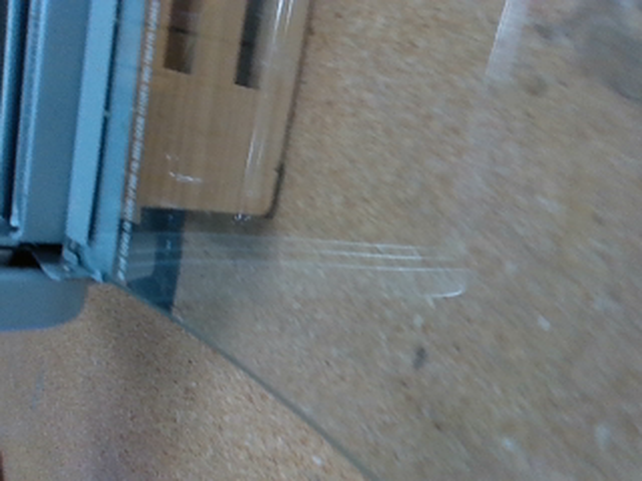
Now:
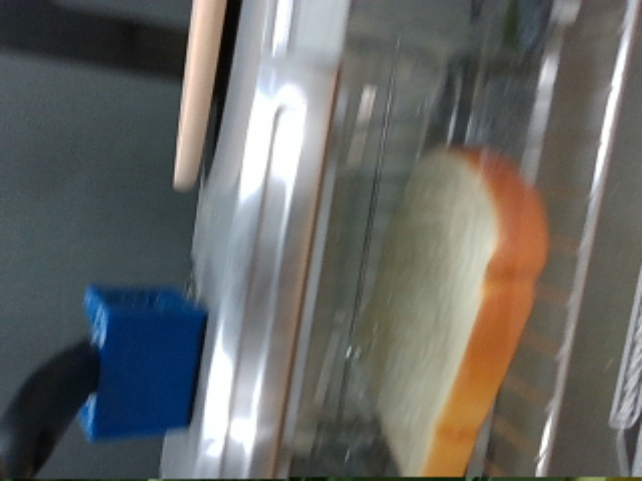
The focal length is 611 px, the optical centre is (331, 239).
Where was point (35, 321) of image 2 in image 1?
out of view
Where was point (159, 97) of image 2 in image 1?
out of view
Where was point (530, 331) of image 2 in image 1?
out of view
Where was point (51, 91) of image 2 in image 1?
out of view
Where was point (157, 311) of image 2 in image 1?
out of view
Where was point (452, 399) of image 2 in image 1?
out of view
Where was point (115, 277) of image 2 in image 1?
out of view
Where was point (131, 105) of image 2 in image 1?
out of view
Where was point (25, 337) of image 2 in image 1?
out of view
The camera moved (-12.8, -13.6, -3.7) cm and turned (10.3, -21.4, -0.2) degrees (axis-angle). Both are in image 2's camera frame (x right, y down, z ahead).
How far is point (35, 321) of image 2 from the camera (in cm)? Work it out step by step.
Match in image 1: out of view, so can't triangulate
Estimated depth ≈ 52.4 cm
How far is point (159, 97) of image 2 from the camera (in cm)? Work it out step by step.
Match in image 1: out of view, so can't triangulate
Estimated depth ≈ 48.6 cm
